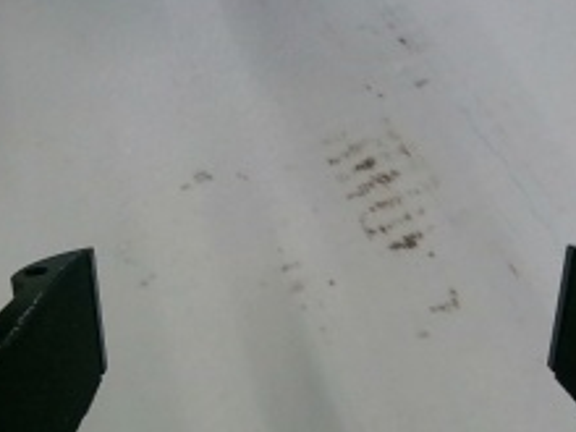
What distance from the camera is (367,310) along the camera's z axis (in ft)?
0.804

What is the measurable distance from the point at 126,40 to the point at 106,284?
0.497 feet

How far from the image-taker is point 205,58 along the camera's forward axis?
1.046ft

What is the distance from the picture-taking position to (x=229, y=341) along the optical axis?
239 mm

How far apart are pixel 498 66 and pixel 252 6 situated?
14.2 cm

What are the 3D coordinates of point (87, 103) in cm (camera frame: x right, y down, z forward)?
(-10.8, -6.1, 30.6)

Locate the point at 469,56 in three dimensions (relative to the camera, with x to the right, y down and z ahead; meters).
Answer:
(0.097, -0.086, 0.314)

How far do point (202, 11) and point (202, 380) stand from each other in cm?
21.7

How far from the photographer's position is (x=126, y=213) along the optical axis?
10.66 inches

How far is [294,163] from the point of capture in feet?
0.926

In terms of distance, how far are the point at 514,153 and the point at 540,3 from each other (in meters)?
0.108

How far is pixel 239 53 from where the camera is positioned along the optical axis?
1.048 feet

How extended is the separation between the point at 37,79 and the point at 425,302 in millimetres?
239

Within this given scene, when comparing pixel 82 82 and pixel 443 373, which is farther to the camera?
pixel 82 82

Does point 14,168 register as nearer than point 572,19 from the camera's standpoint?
Yes

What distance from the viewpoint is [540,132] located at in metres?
0.288

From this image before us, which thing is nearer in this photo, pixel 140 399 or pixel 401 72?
pixel 140 399

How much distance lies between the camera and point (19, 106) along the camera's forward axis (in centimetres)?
30.6

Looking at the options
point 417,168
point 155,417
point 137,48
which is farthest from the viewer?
point 137,48

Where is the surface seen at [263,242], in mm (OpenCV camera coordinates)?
(-12, 12, 262)

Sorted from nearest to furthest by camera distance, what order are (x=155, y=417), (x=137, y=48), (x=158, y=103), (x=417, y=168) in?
(x=155, y=417)
(x=417, y=168)
(x=158, y=103)
(x=137, y=48)

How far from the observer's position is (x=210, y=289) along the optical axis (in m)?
0.251
